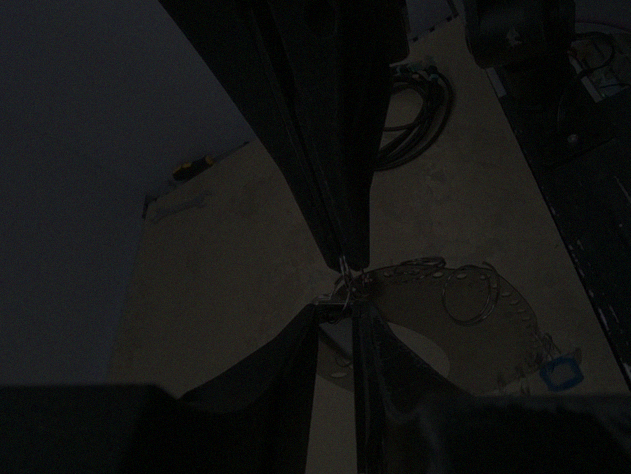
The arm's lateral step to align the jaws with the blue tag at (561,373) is 167 mm to the right.
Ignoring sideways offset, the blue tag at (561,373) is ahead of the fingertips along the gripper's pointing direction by 64 mm.
